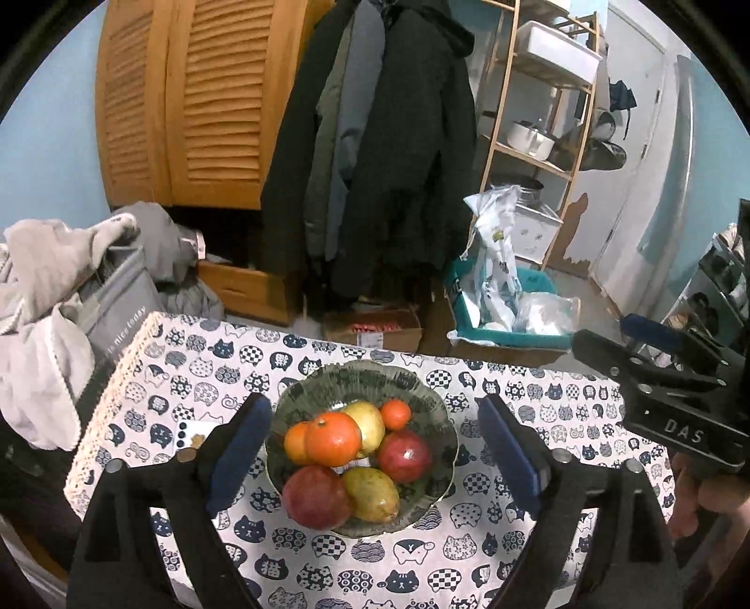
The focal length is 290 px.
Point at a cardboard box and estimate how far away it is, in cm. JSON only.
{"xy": [345, 328], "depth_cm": 88.2}
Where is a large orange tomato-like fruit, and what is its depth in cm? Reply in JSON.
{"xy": [334, 436], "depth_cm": 27.9}
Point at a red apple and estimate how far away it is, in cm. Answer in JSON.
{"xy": [316, 500], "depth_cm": 23.0}
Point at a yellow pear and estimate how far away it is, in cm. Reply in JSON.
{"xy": [368, 417], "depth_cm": 33.8}
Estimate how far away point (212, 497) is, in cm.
6.1
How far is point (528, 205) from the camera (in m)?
0.816
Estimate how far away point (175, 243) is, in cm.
62.7
